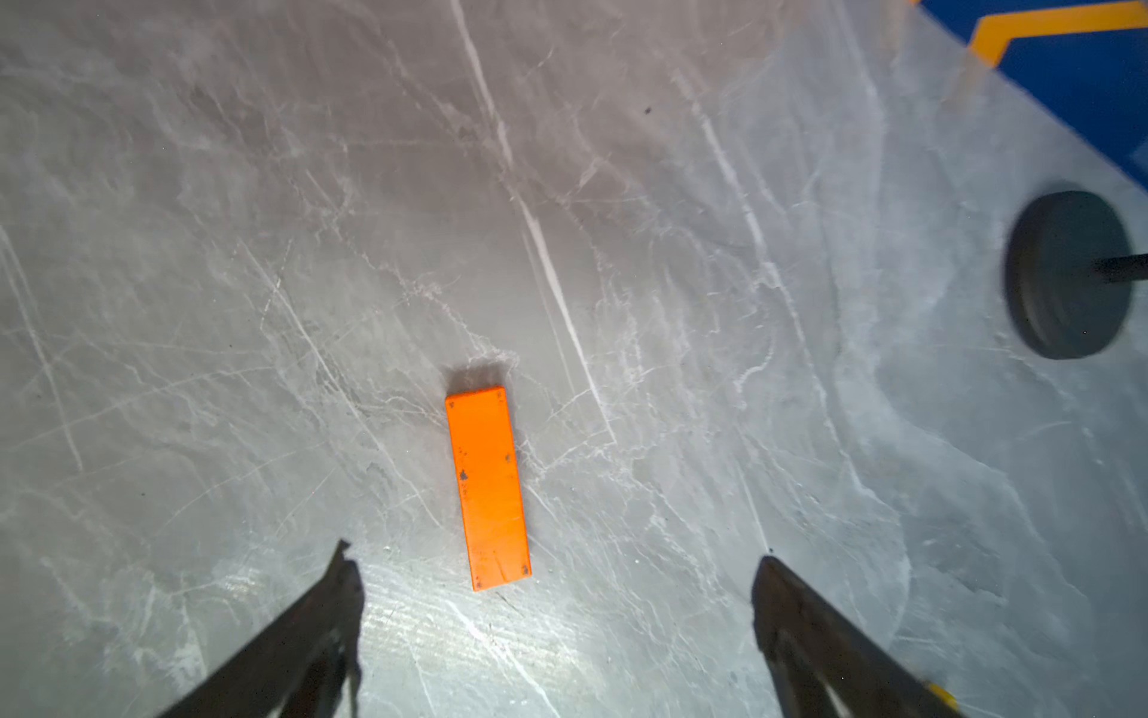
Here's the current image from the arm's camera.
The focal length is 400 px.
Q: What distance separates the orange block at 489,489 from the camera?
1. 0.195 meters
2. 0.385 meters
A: 1. 0.195 meters
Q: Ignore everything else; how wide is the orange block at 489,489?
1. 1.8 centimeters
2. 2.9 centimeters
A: 2. 2.9 centimeters
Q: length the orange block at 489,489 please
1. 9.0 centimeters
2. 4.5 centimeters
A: 1. 9.0 centimeters
